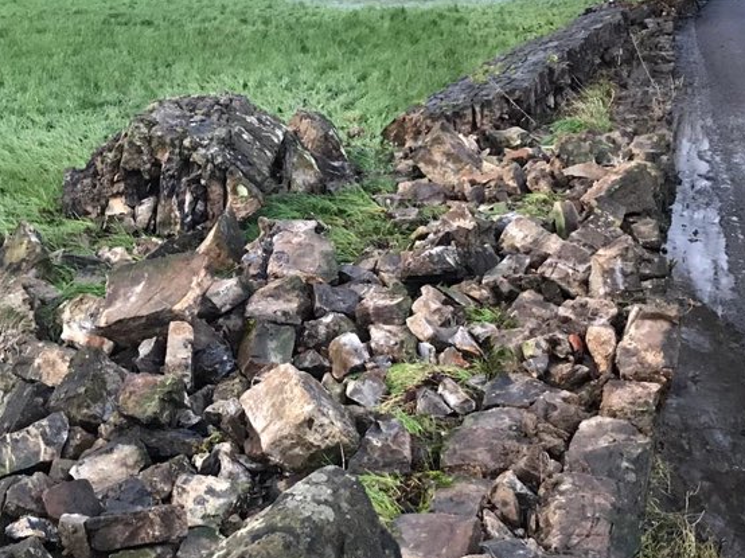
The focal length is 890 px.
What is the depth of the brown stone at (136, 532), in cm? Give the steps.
Edges: (88, 538), (187, 521)
True size ≈ 35.6 cm
Apparent size = √((187 - 88)² + (538 - 521)²) = 100 px
Distance = focal length × true size / apparent size = 890 × 35.6 / 100 = 316.8 cm
